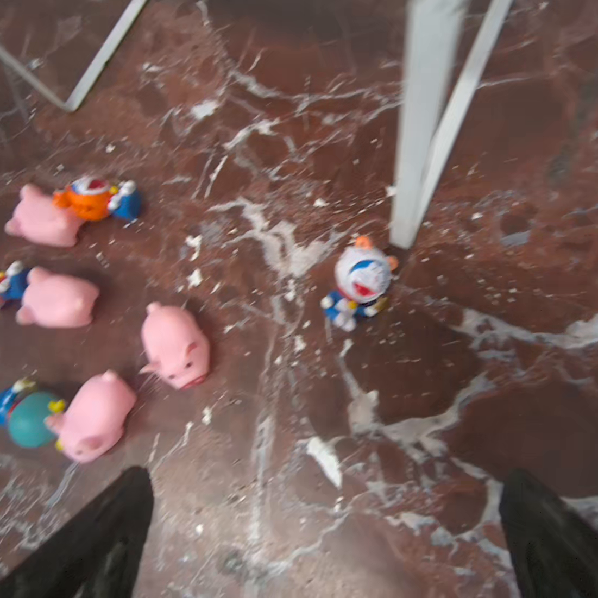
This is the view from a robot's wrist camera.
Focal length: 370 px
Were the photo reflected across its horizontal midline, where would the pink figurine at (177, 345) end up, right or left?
Left
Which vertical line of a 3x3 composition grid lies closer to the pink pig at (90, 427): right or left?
Left
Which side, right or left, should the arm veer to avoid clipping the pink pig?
Right
